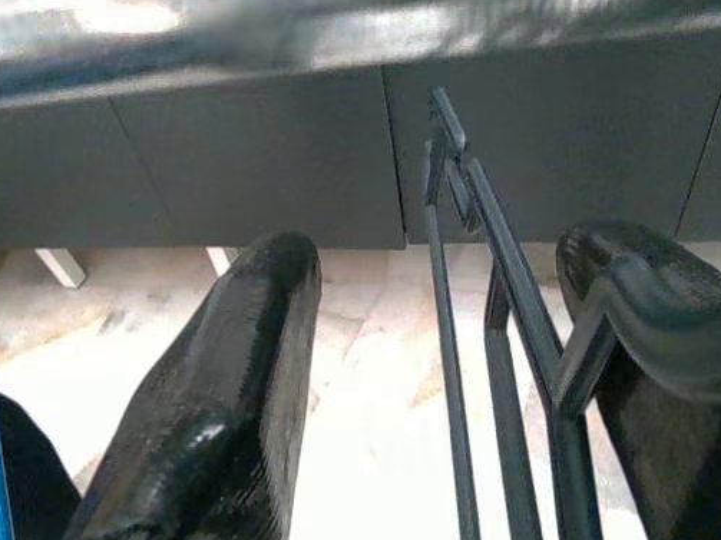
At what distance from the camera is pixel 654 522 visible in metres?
0.074

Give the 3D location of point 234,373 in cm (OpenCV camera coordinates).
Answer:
(-1.3, 1.1, 6.1)

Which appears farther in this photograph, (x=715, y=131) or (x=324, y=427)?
(x=324, y=427)

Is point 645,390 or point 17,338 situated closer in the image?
point 645,390

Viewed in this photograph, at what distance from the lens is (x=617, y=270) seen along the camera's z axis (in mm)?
68

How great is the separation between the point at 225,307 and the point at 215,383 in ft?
0.041

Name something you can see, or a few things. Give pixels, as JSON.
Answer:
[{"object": "thin black hanger", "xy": [508, 355]}]

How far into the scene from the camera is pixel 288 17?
0.115 meters

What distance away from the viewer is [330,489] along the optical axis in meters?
0.772

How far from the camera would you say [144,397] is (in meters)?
0.065

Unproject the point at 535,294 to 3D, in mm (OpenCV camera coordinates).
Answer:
(30, 4, 99)

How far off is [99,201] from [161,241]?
104 millimetres

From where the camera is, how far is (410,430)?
31.74 inches

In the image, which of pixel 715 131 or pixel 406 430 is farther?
pixel 406 430

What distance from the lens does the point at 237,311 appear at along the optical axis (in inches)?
2.71

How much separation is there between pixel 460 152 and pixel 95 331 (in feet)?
3.418

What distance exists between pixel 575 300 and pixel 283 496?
0.053m

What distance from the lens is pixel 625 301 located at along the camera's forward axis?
64 mm
